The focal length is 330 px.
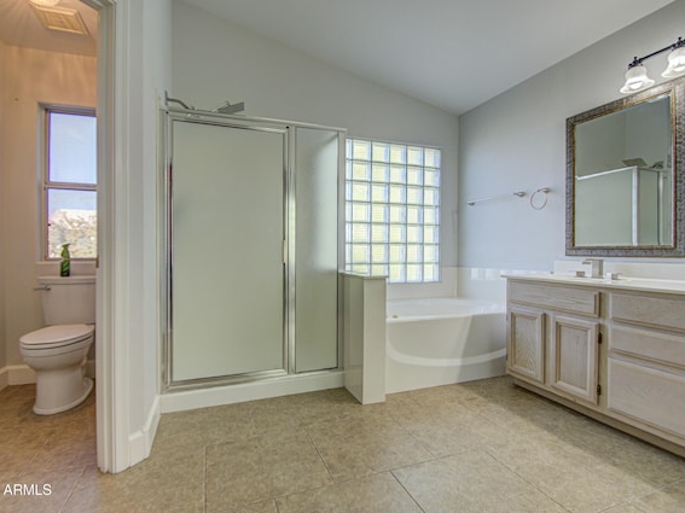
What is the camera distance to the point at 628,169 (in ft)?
7.36

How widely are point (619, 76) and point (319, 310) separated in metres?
2.74

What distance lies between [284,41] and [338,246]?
2.02 meters

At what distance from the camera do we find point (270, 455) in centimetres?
168

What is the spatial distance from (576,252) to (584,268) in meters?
0.15

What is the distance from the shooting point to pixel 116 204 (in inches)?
60.6

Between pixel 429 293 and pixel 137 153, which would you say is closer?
pixel 137 153

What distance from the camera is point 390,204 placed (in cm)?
359

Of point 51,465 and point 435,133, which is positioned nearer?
point 51,465

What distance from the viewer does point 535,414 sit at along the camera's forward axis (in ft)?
6.85

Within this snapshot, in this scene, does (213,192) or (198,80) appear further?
(198,80)

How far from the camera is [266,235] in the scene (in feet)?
7.87

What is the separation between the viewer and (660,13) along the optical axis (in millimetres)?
2030

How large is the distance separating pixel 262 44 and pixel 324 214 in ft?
5.89

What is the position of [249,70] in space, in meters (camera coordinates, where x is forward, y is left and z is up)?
(3.01, 0.83, 1.68)

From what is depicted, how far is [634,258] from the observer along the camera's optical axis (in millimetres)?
2203

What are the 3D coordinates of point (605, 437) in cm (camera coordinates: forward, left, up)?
(181, -148, -102)

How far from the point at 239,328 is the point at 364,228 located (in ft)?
5.58

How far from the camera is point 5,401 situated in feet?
7.59

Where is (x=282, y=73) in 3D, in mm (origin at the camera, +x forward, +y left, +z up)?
(3109, 559, 1718)

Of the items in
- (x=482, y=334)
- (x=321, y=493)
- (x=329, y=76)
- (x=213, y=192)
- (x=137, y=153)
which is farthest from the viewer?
(x=329, y=76)

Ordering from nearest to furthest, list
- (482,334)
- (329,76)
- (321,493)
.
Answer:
1. (321,493)
2. (482,334)
3. (329,76)

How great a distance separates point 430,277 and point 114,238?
305 cm
